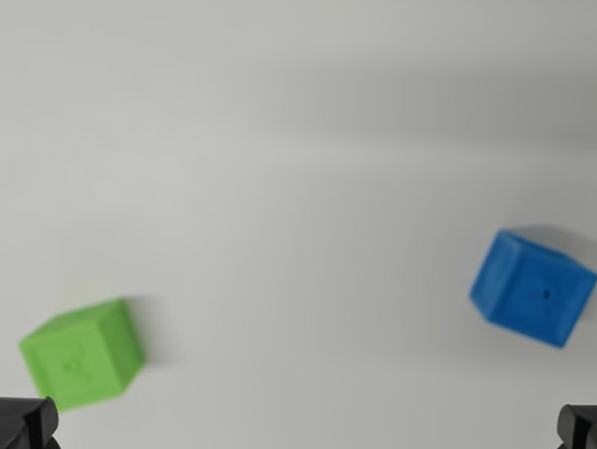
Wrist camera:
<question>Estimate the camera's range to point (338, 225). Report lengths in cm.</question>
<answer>44.7 cm</answer>
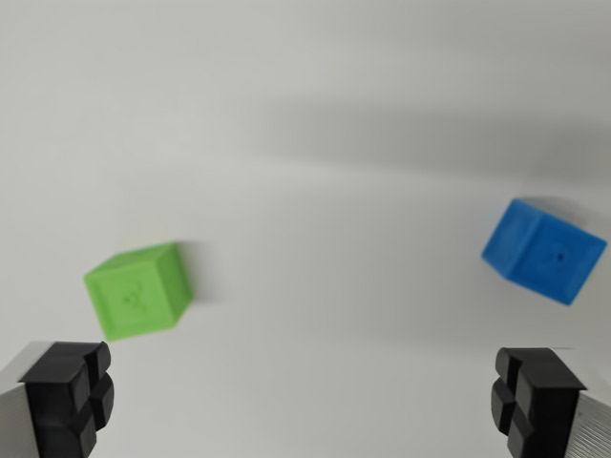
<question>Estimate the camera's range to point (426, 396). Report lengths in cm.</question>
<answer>43.1 cm</answer>
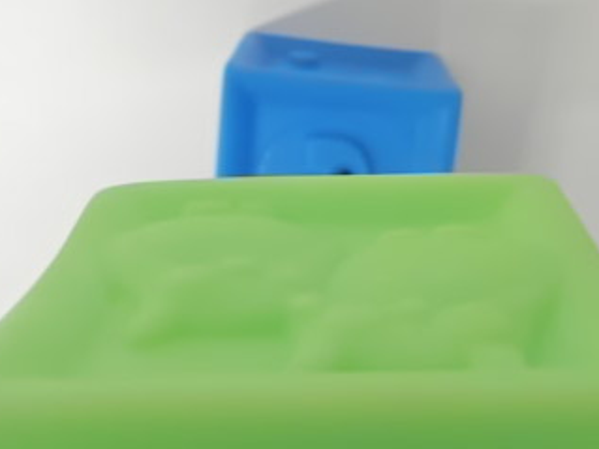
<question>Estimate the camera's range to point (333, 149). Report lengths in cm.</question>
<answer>21.3 cm</answer>
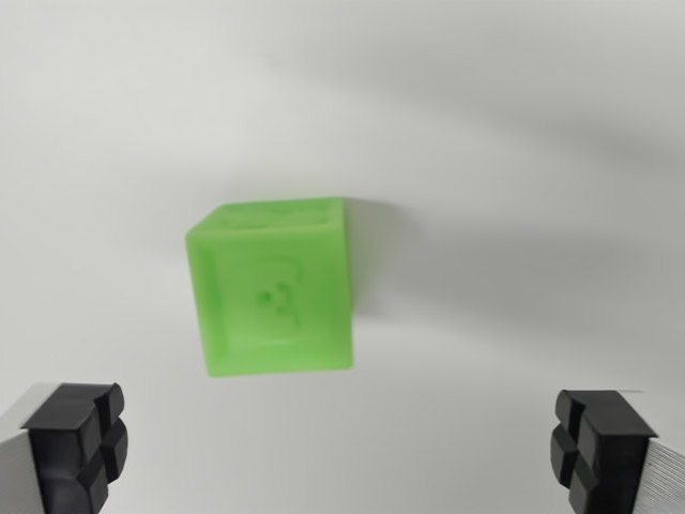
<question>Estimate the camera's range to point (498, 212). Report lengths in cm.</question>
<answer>23.4 cm</answer>
